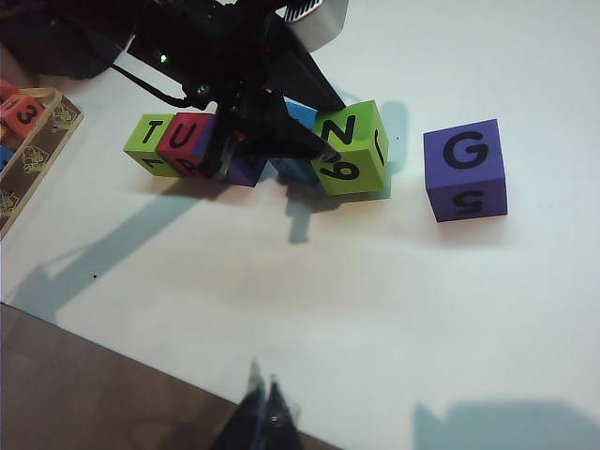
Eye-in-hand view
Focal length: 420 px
If the camera moved only as far as the purple end block at [465, 180] is away, would it still fall short of the red block at [182, 145]?
Options: yes | no
yes
To line the blue block at [294, 169] up horizontally with the red block at [182, 145] in the image, which way should it slide, left or right?
Options: left | right
left
Suppose this picture is shown in a mirrored, selfie-style preview. Does the blue block at [294, 169] appear on the left or right side of the red block at [182, 145]?
Options: right | left
left
Which would a lidar pulse from the camera bounce back from sooner: the red block at [182, 145] or the purple end block at [465, 180]?
Options: the purple end block | the red block
the purple end block
